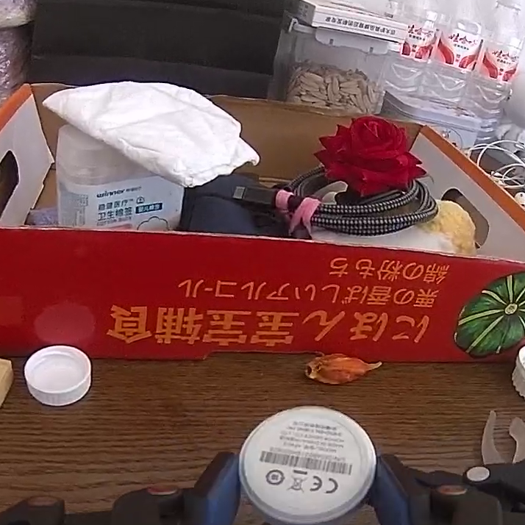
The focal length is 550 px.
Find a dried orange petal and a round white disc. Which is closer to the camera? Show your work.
Dried orange petal: pixel (340, 368), depth: about 26.5 cm
Round white disc: pixel (306, 473), depth: about 13.6 cm
Comparison: 13.6 < 26.5
Closer: round white disc
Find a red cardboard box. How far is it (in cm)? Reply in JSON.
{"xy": [239, 312], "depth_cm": 24.4}
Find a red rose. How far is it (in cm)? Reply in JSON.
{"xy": [369, 154], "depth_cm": 30.3}
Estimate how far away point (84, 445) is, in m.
0.207
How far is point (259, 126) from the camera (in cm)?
41.5
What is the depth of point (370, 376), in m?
0.279
